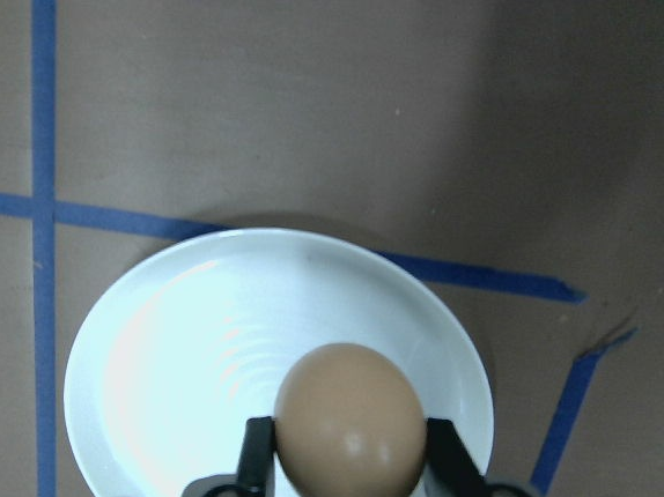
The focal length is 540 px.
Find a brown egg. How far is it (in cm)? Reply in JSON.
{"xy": [352, 432], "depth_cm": 13.0}
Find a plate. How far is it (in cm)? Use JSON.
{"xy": [184, 351], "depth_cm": 23.6}
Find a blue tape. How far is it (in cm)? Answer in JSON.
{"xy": [585, 364], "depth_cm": 22.5}
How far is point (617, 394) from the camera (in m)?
0.228
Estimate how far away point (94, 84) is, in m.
0.209
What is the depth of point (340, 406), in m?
0.133
